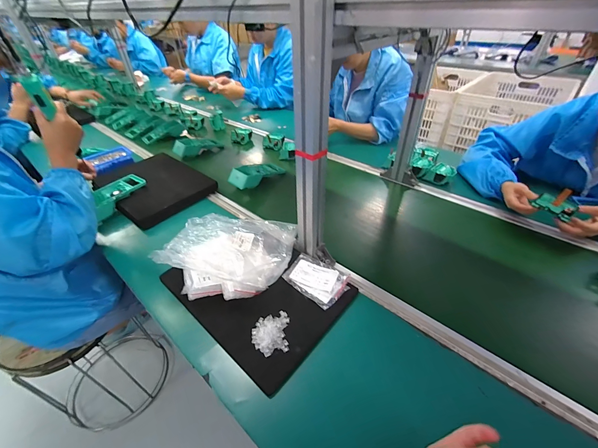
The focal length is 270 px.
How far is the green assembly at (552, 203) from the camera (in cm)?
60.5
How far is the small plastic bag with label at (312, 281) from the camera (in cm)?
56.1
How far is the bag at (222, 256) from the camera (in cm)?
59.1
